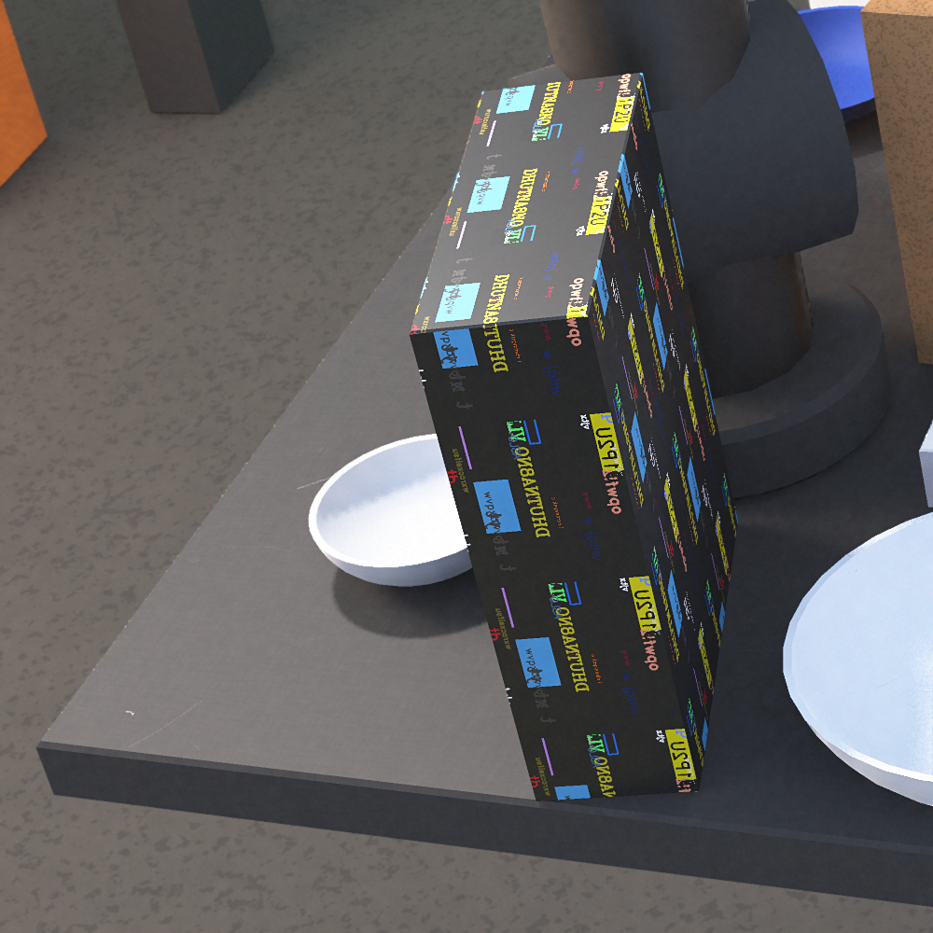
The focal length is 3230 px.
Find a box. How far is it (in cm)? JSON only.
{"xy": [581, 437], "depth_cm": 109.8}
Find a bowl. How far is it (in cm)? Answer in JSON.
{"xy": [392, 517], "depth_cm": 136.4}
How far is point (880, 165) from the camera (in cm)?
152.3
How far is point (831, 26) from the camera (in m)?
1.61
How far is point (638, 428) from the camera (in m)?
1.13
